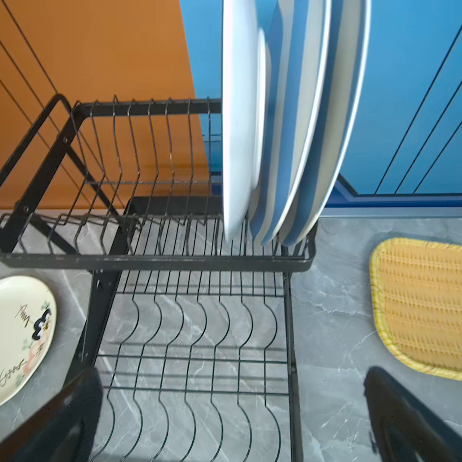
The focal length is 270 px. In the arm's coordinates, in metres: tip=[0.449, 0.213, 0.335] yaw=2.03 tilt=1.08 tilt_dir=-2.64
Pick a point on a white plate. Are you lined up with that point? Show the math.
White plate: pixel (240, 122)
Spot straight below the gripper: (253, 420)
Offset right in the image ≈ 0.004 m
Offset up in the image ≈ 0.115 m
Image right, in the arm's axes = (cos(yaw), sin(yaw)) = (cos(2.03), sin(2.03)) = (-0.443, 0.896)
Image up, in the arm's axes = (-sin(yaw), cos(yaw)) = (-0.896, -0.443)
Move = offset right · image right + offset up · image up = 0.004 · (-0.443, 0.896) + 0.115 · (-0.896, -0.443) = (-0.105, -0.047) m
Target = tip + move = (0.449, 0.213) + (-0.105, -0.047) = (0.344, 0.166) m
Distance to move = √((-0.105)² + (-0.047)²) = 0.115 m
Lined up (within 0.02 m)? 0.115 ≥ 0.02, so no
